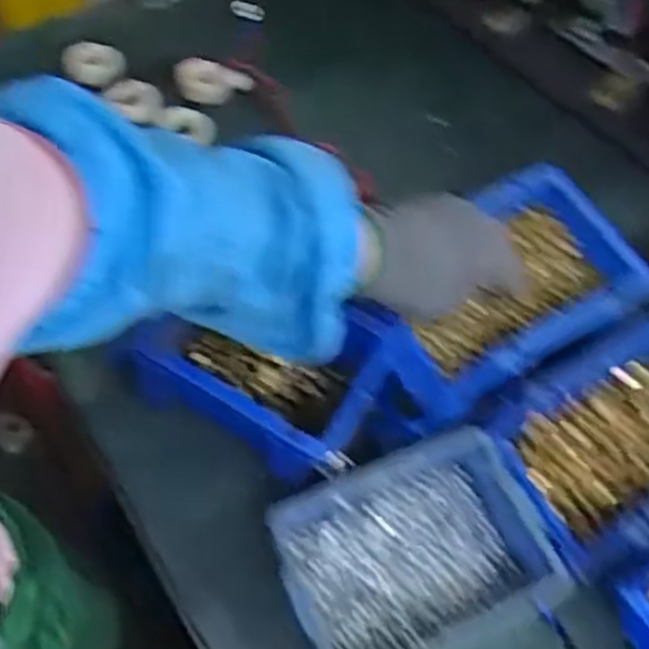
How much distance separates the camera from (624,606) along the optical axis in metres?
0.524

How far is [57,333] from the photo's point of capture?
0.360 meters

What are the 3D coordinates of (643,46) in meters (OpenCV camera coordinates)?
(0.281, -0.247, 0.719)

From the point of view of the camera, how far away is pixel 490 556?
541 millimetres

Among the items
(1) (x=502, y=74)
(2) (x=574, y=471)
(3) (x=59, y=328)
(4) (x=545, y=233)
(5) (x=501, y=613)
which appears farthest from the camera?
(1) (x=502, y=74)

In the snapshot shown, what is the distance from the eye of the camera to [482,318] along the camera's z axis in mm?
581

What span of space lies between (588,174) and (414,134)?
0.154 metres

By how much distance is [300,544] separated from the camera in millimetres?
527

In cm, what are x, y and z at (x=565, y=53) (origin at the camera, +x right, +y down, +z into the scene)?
(23.1, -26.2, 78.0)

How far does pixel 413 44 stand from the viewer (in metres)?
0.782

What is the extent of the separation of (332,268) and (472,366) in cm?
16.3

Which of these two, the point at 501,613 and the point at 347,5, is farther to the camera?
the point at 347,5

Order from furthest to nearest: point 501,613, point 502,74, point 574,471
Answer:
point 502,74
point 574,471
point 501,613

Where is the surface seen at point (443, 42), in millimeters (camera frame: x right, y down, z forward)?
(115, -275, 781)

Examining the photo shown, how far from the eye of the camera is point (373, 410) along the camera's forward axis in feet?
1.812

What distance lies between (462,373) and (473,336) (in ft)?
0.133

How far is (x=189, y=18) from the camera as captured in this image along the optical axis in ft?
2.531

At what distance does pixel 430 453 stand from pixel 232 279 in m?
0.195

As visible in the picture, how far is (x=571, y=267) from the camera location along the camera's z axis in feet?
2.028

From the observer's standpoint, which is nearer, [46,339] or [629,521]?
[46,339]

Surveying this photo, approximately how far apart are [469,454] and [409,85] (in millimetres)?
383

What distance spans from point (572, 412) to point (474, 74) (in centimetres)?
34.4
